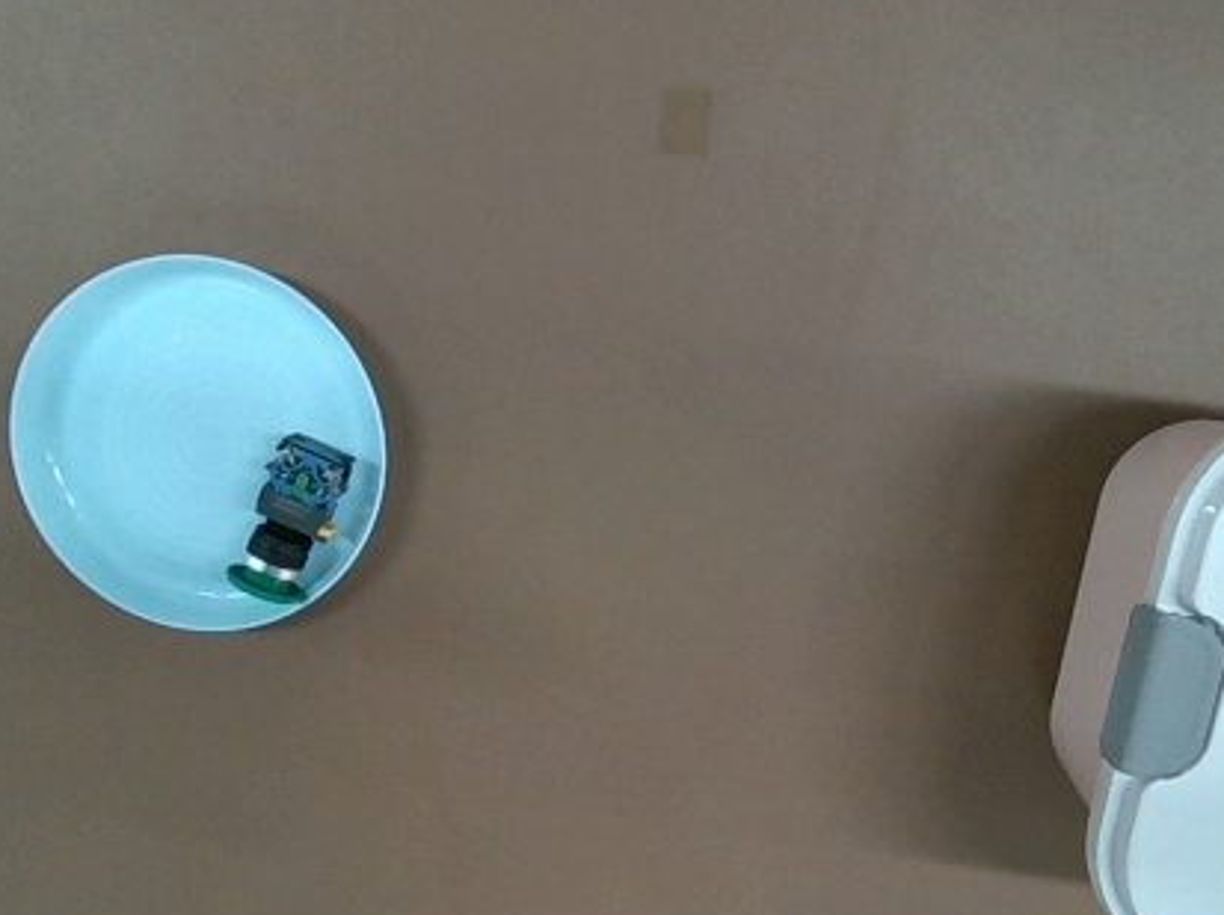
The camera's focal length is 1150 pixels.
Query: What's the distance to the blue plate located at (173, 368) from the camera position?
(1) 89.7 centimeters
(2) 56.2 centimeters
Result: 2
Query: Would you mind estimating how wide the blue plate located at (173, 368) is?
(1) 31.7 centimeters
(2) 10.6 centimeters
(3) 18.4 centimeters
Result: 3
